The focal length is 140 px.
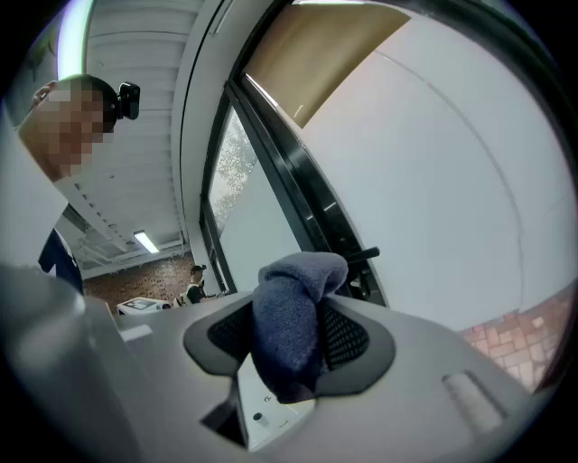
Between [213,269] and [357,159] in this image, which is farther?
[213,269]

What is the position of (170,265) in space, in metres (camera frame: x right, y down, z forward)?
(-3.218, 1.018, 2.947)

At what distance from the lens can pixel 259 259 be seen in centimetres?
96.5

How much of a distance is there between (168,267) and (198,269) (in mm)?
2046

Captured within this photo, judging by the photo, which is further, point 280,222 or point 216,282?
point 216,282

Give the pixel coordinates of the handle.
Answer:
[362, 256]

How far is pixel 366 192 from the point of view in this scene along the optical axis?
342 millimetres

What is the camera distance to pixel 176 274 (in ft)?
9.753

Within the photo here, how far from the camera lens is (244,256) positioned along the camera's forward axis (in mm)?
1185

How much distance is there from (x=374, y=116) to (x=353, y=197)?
23.4 centimetres

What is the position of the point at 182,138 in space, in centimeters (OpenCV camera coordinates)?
(-107.5, -90.3, 102.8)

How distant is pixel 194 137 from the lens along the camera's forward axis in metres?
1.084

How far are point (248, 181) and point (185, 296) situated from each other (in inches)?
80.86

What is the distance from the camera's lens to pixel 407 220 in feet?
0.912

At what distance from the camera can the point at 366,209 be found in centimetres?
35.4

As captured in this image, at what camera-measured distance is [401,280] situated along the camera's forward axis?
0.308 metres

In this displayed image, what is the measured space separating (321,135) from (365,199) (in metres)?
0.249

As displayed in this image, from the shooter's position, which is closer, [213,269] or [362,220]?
[362,220]
